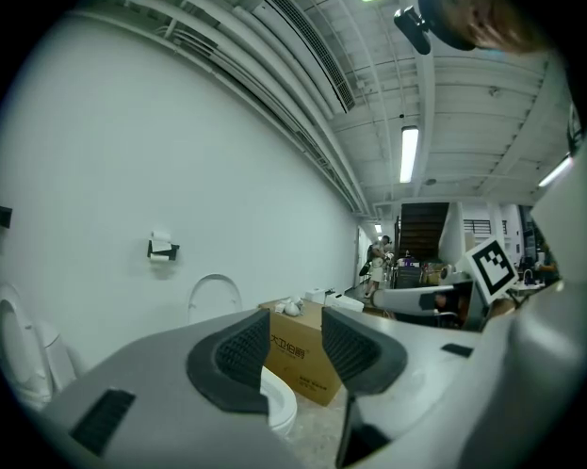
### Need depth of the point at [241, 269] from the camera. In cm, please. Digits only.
111

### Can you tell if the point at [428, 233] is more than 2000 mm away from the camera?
Yes.

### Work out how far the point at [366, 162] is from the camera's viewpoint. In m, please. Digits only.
2.21

